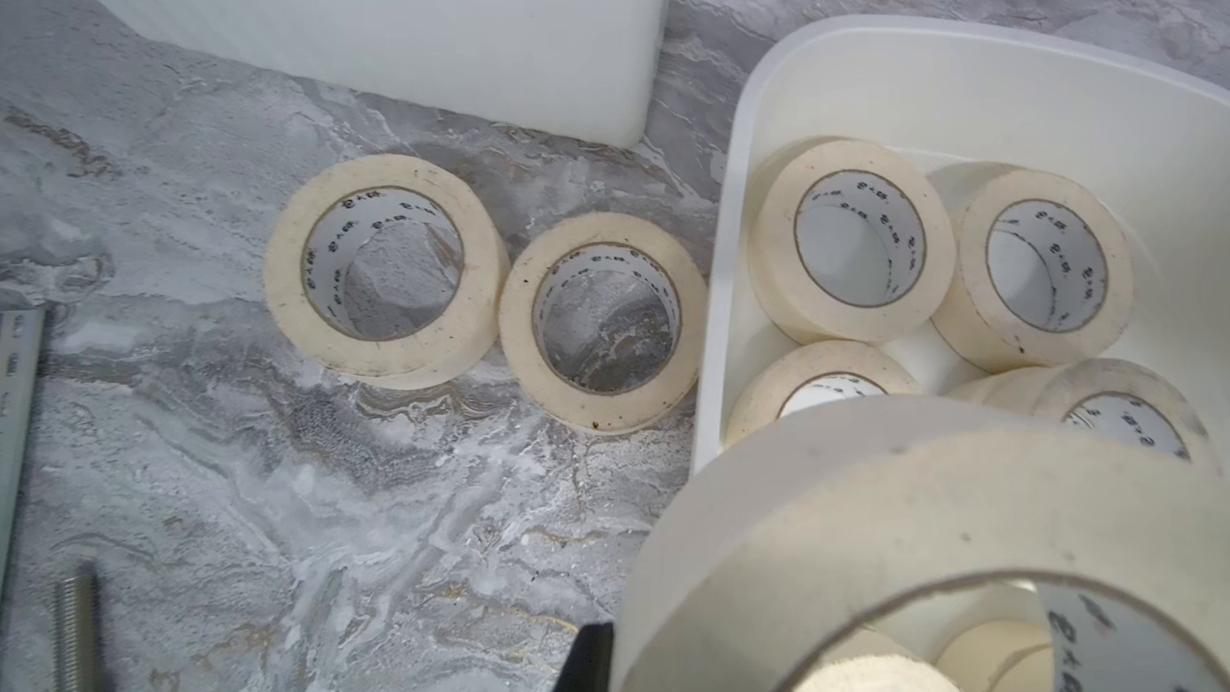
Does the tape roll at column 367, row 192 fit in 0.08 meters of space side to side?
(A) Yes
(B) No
B
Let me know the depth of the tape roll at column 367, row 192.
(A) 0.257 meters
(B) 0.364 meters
A
